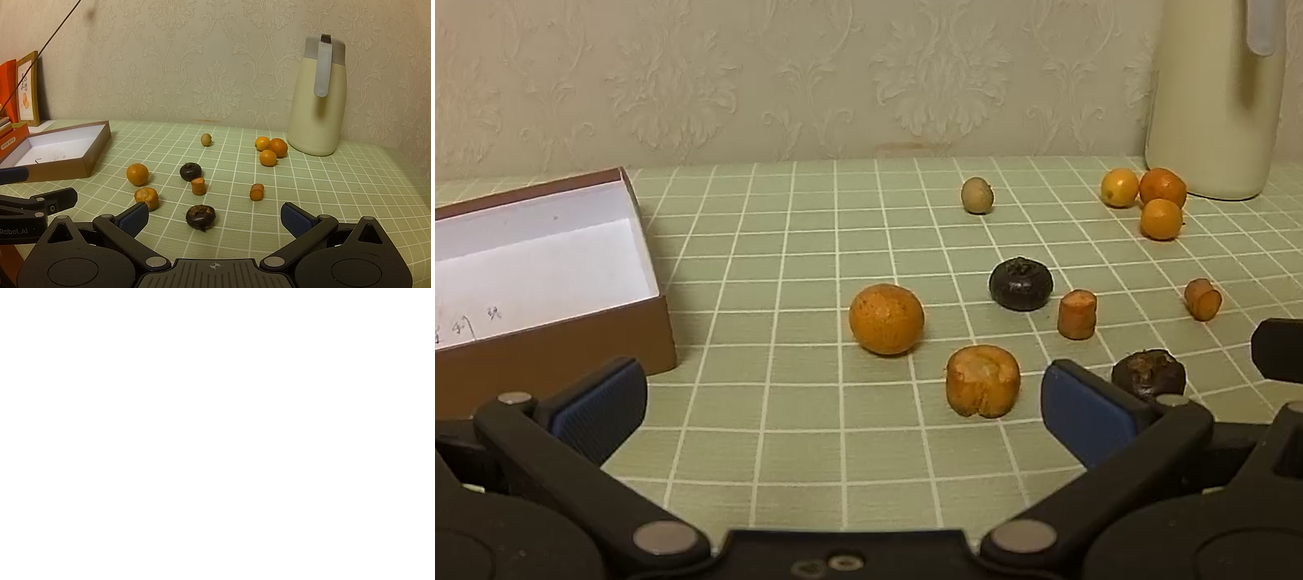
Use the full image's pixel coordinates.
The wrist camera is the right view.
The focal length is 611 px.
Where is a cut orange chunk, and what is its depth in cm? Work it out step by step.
Location: (983, 381)
Edge pixels: (983, 345), (983, 417)
Size in the image = 417 - 345 = 72 px
Real size ≈ 3.4 cm
Depth = focal length × real size / size in the image = 611 × 3.4 / 72 = 28.9 cm
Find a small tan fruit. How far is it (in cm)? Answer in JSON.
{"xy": [977, 196], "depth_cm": 46.6}
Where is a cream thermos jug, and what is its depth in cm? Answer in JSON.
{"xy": [1221, 57], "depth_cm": 43.8}
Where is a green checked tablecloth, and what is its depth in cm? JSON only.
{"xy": [780, 450], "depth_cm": 25.6}
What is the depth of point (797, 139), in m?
0.60
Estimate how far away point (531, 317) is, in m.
0.35
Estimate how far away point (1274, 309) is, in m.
0.34
